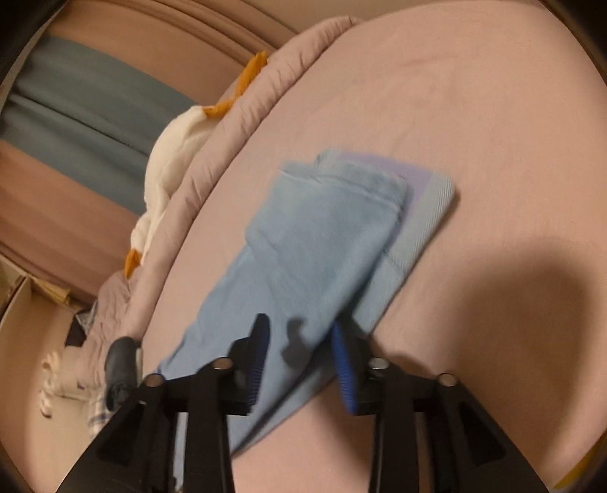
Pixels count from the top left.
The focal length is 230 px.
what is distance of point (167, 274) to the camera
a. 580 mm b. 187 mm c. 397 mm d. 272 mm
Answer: a.
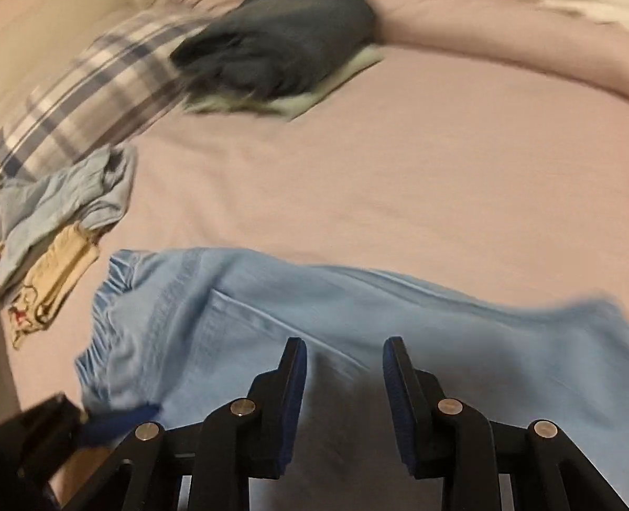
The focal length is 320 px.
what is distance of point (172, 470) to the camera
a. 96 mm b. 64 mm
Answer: b.
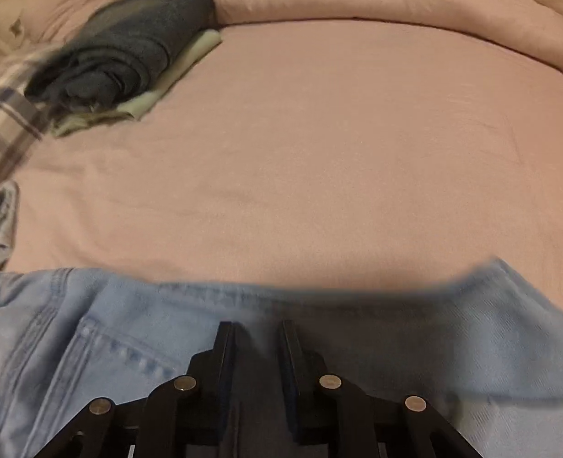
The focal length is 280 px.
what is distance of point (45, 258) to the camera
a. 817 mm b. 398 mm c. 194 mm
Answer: c.
